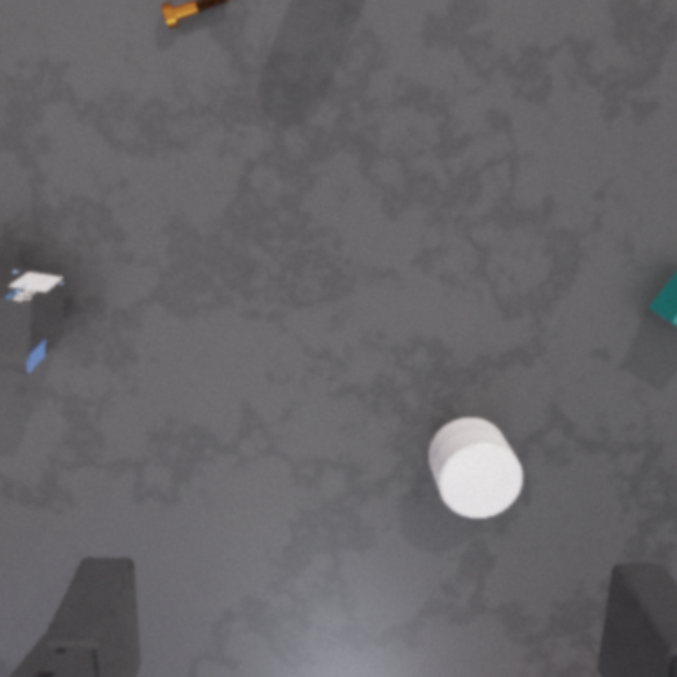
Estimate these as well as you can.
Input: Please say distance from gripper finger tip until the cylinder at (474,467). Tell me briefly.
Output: Around 28.5 centimetres, I'd say.
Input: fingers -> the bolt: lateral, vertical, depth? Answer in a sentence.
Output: Travel 6.5 centimetres left, 11.5 centimetres up and 27.5 centimetres forward.
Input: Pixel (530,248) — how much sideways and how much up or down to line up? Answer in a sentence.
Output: The move is 10.4 centimetres right and 0.1 centimetres up.
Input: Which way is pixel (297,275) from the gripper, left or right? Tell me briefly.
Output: From what I can see, left.
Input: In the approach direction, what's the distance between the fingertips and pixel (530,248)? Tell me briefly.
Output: Still 28.8 centimetres.
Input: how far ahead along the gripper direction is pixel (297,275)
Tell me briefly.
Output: Pixel (297,275): 28.5 centimetres.
